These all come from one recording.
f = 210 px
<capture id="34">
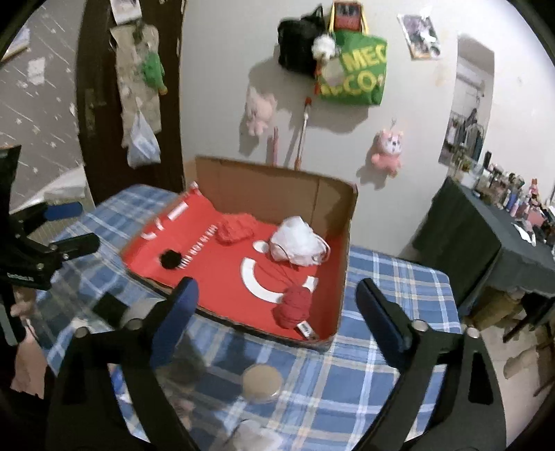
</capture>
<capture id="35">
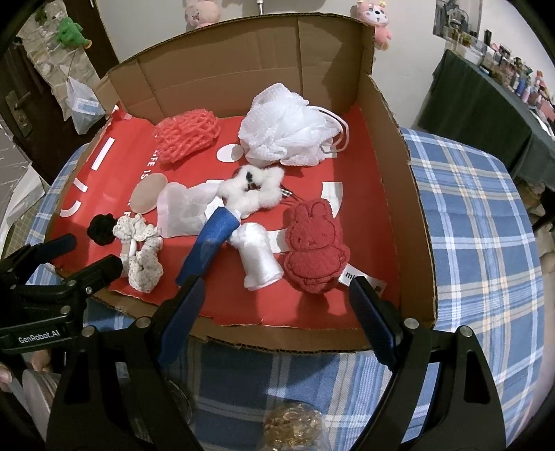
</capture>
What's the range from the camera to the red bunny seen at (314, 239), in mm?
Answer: 142
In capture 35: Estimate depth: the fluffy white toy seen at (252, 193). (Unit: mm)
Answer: 181
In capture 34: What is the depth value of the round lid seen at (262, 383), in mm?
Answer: 159
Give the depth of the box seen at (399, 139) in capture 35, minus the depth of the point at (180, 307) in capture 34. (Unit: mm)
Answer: 34
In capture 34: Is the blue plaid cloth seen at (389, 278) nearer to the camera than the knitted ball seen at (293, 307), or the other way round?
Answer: knitted ball
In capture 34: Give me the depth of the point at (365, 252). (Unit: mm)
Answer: 438
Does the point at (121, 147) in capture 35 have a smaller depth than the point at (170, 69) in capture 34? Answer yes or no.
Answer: Yes
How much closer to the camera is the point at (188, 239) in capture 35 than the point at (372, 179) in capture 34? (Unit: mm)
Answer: 990
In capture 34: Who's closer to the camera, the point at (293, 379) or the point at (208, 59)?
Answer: point at (293, 379)
